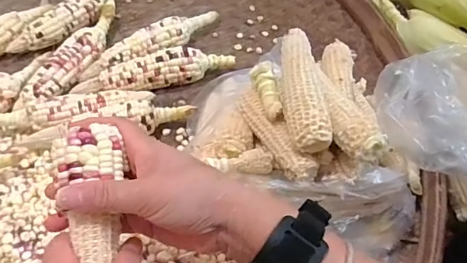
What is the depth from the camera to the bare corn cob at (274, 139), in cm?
42.1
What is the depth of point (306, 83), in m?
0.409
